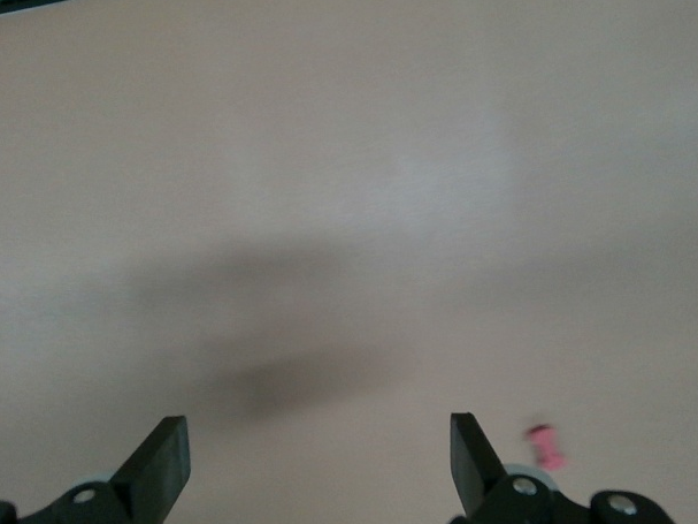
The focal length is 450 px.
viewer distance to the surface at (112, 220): 31 centimeters
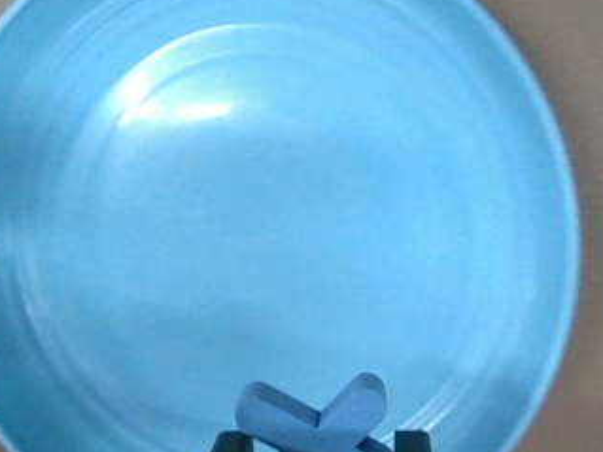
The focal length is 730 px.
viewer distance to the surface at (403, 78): 22 centimeters
